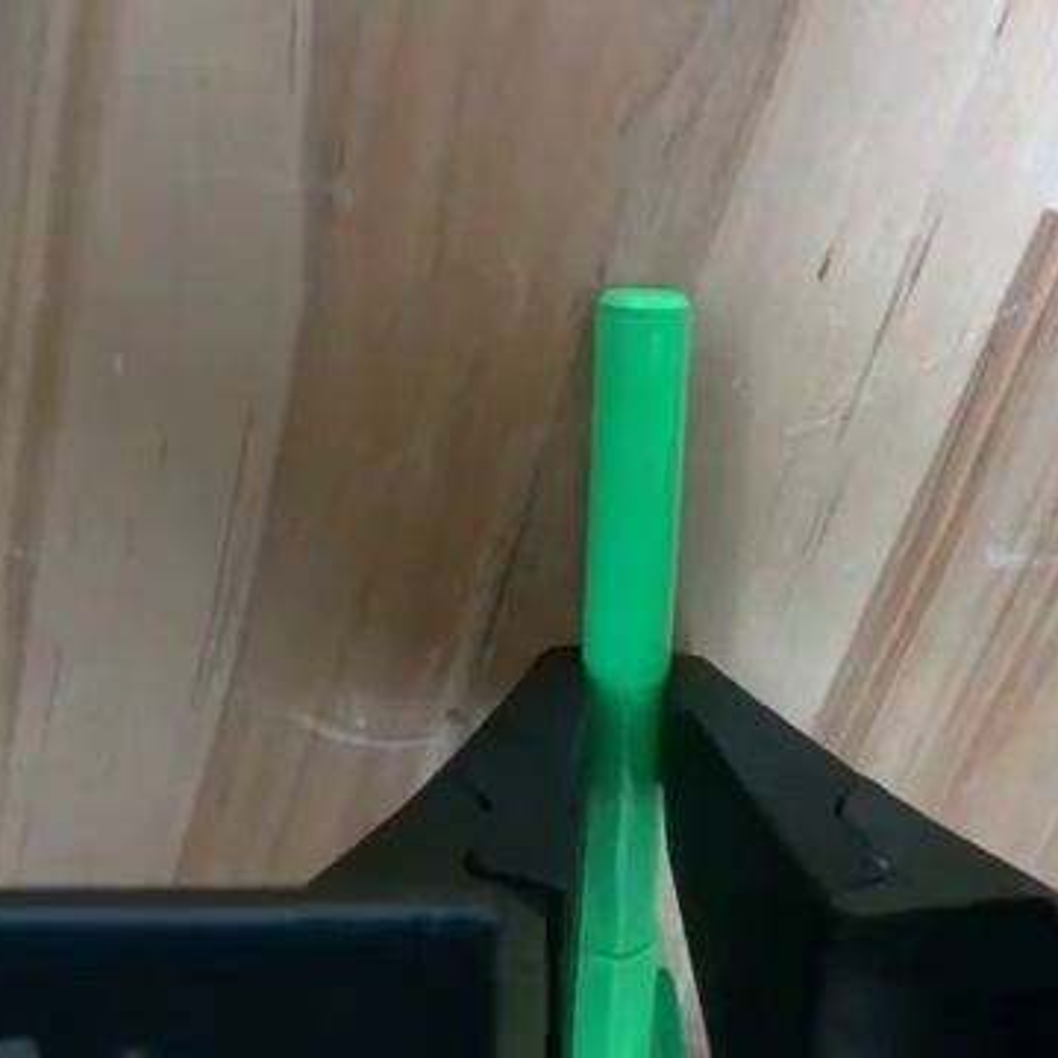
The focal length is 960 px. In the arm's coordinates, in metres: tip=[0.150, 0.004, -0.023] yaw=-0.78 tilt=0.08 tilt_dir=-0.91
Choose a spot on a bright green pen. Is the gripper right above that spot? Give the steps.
Bright green pen: at (630, 468)
Where the gripper would land: (638, 702)
Offset right in the picture: about -0.003 m
Offset up in the picture: about 0.028 m
Picture right, in the arm's axes = (cos(yaw), sin(yaw)) = (cos(-0.78), sin(-0.78)) = (0.711, -0.703)
Picture up, in the arm's axes = (-sin(yaw), cos(yaw)) = (0.703, 0.711)
Move = offset right * picture right + offset up * picture up = -0.003 * (0.711, -0.703) + 0.028 * (0.703, 0.711) = (0.018, 0.022) m
New position = tip + move = (0.150, 0.004) + (0.018, 0.022) = (0.168, 0.026) m
Length of the move = sqrt(0.018^2 + 0.022^2) = 0.028 m
Lined up (within 0.02 m)? 0.028 >= 0.02, so no
